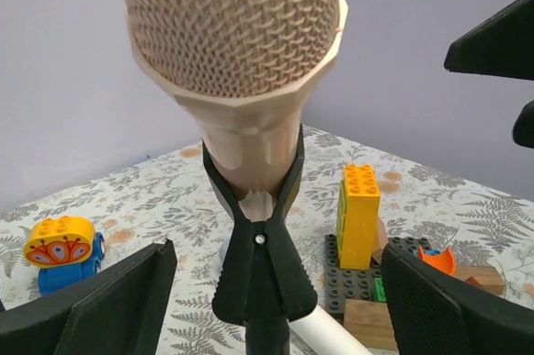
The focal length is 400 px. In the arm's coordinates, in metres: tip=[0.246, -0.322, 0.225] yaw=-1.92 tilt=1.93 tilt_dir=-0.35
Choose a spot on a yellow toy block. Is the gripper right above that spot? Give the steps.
Yellow toy block: at (59, 246)
Spot straight below the gripper: (273, 247)
Error right in the image ≈ -0.219 m
Error up in the image ≈ 0.197 m
Image right, in the arm's axes = (cos(yaw), sin(yaw)) = (cos(-1.92), sin(-1.92)) = (-0.342, -0.940)
Image up, in the arm's axes = (-sin(yaw), cos(yaw)) = (0.940, -0.342)
Move = error right × image right + error up × image up = -0.219 × (-0.342, -0.940) + 0.197 × (0.940, -0.342) = (0.260, 0.138) m
Goal = tip + move = (0.246, -0.322) + (0.260, 0.138) = (0.506, -0.184) m
Distance to move = √(0.260² + 0.138²) = 0.294 m
Lined up (within 0.02 m)? 0.294 ≥ 0.02, so no
